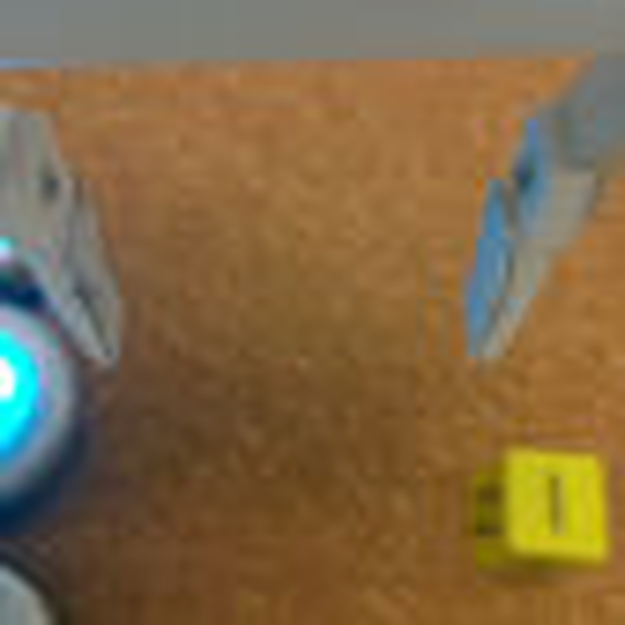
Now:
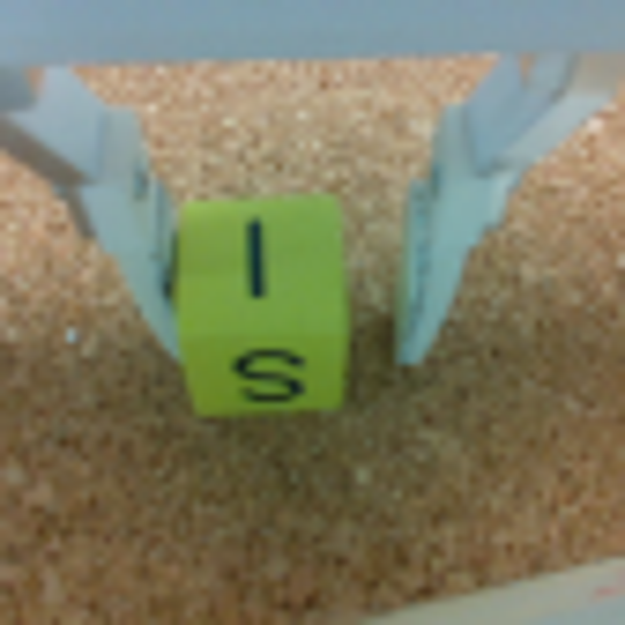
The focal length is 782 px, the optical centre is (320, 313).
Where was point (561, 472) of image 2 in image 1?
out of view
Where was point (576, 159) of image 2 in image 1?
out of view
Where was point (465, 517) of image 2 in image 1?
out of view
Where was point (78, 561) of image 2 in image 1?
out of view
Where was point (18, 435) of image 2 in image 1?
[379, 573]
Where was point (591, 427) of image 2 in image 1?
out of view
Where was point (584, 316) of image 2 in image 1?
out of view
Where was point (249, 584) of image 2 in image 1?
out of view
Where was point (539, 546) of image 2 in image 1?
out of view
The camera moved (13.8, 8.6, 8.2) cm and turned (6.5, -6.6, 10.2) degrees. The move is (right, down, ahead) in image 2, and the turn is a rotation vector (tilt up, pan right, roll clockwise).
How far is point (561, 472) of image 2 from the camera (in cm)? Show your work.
Match in image 1: out of view, so can't triangulate
Depth: about 17.3 cm
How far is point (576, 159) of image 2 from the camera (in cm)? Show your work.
Match in image 1: out of view, so can't triangulate
Depth: about 22.2 cm
